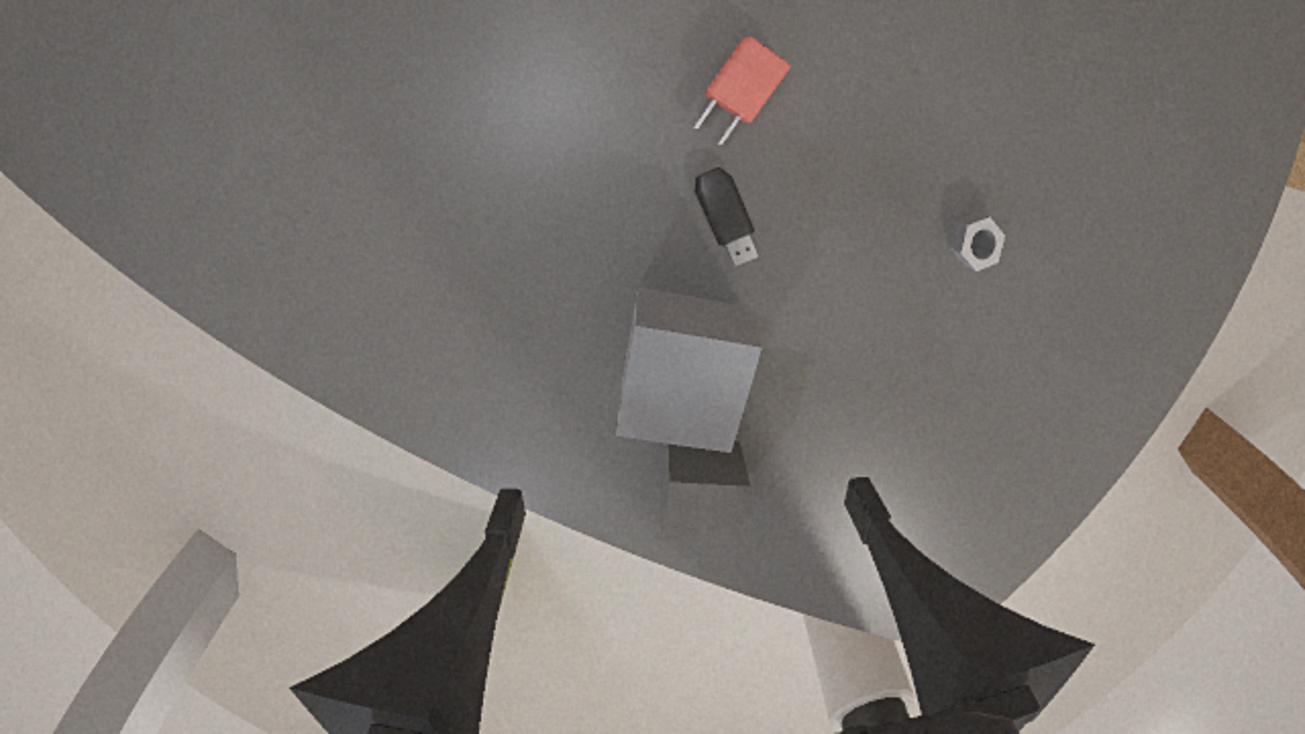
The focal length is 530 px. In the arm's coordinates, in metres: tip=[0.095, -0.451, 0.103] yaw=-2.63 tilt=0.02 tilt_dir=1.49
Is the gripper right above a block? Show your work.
Block: at (686, 372)
Spot straight below the gripper: (674, 350)
Gap right in the image ≈ 0.005 m
Gap up in the image ≈ -0.010 m
Image right, in the arm's axes = (cos(yaw), sin(yaw)) = (cos(-2.63), sin(-2.63)) = (-0.872, -0.490)
Image up, in the arm's axes = (-sin(yaw), cos(yaw)) = (0.490, -0.872)
Move = gap right × image right + gap up × image up = 0.005 × (-0.872, -0.490) + (-0.010) × (0.490, -0.872) = (-0.009, 0.006) m
New position = tip + move = (0.095, -0.451) + (-0.009, 0.006) = (0.086, -0.445) m
Length of the move = √((-0.009)² + 0.006²) = 0.011 m
Lined up (within 0.02 m)? 0.011 < 0.02, so yes
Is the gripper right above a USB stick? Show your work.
USB stick: at (726, 213)
Spot straight below the gripper: (674, 350)
Gap right in the image ≈ 0.026 m
Gap up in the image ≈ 0.050 m
Image right, in the arm's axes = (cos(yaw), sin(yaw)) = (cos(-2.63), sin(-2.63)) = (-0.872, -0.490)
Image up, in the arm's axes = (-sin(yaw), cos(yaw)) = (0.490, -0.872)
Move = gap right × image right + gap up × image up = 0.026 × (-0.872, -0.490) + 0.050 × (0.490, -0.872) = (0.002, -0.056) m
New position = tip + move = (0.095, -0.451) + (0.002, -0.056) = (0.097, -0.507) m
Length of the move = √(0.002² + (-0.056)²) = 0.056 m
Lined up (within 0.02 m)? 0.056 ≥ 0.02, so no
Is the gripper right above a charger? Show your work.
Charger: at (745, 82)
Spot straight below the gripper: (674, 350)
Gap right in the image ≈ 0.032 m
Gap up in the image ≈ 0.108 m
Image right, in the arm's axes = (cos(yaw), sin(yaw)) = (cos(-2.63), sin(-2.63)) = (-0.872, -0.490)
Image up, in the arm's axes = (-sin(yaw), cos(yaw)) = (0.490, -0.872)
Move = gap right × image right + gap up × image up = 0.032 × (-0.872, -0.490) + 0.108 × (0.490, -0.872) = (0.025, -0.110) m
New position = tip + move = (0.095, -0.451) + (0.025, -0.110) = (0.120, -0.561) m
Length of the move = √(0.025² + (-0.110)²) = 0.113 m
Lined up (within 0.02 m)? 0.113 ≥ 0.02, so no
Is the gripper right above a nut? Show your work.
Nut: at (985, 247)
Spot straight below the gripper: (674, 350)
Gap right in the image ≈ 0.169 m
Gap up in the image ≈ 0.038 m
Image right, in the arm's axes = (cos(yaw), sin(yaw)) = (cos(-2.63), sin(-2.63)) = (-0.872, -0.490)
Image up, in the arm's axes = (-sin(yaw), cos(yaw)) = (0.490, -0.872)
Move = gap right × image right + gap up × image up = 0.169 × (-0.872, -0.490) + 0.038 × (0.490, -0.872) = (-0.129, -0.116) m
New position = tip + move = (0.095, -0.451) + (-0.129, -0.116) = (-0.034, -0.567) m
Length of the move = √((-0.129)² + (-0.116)²) = 0.173 m
Lined up (within 0.02 m)? 0.173 ≥ 0.02, so no
